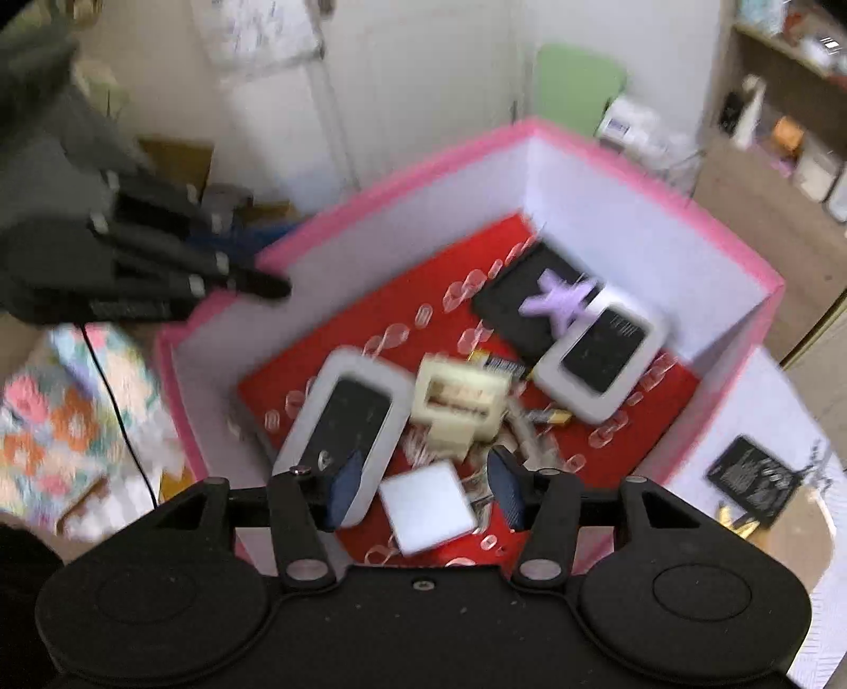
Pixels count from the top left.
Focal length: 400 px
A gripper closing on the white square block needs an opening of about 1.7 inches.
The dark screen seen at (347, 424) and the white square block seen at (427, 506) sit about 2.7 inches from each other.
